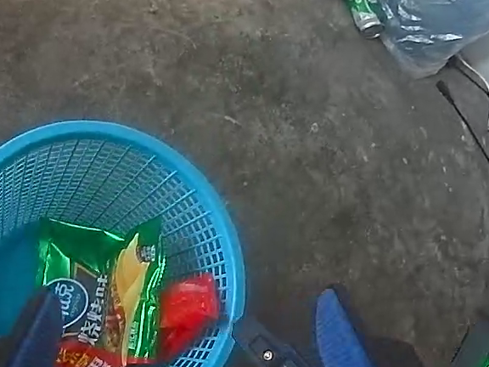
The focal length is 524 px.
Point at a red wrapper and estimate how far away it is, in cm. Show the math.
Pixel: (189, 307)
Opposite edges: (187, 348), (192, 276)
Apparent span = √((192 - 187)² + (348 - 276)²) = 72 px
Physical span ≈ 6.5 cm
Depth = focal length × physical span / apparent span = 524 × 6.5 / 72 = 47.3 cm
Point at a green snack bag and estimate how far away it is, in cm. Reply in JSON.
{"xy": [109, 298], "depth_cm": 51.4}
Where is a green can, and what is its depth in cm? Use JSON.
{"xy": [365, 9], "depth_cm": 98.1}
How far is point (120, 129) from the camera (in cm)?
44.6
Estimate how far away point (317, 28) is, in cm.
95.2
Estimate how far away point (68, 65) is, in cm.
69.1
